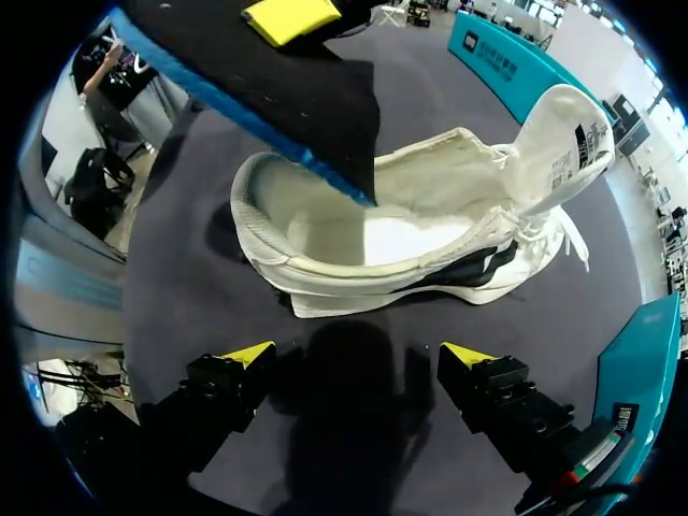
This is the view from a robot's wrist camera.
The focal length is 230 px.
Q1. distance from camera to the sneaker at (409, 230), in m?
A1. Its depth is about 0.186 metres.

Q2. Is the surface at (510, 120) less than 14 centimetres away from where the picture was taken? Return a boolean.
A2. False

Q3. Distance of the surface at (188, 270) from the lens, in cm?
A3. Depth: 18.5 centimetres.

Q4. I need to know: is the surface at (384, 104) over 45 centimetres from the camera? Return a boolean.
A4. False

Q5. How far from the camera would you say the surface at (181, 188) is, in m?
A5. About 0.213 metres.

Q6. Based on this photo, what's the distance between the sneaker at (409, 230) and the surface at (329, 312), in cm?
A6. Somewhere around 9.3 centimetres.

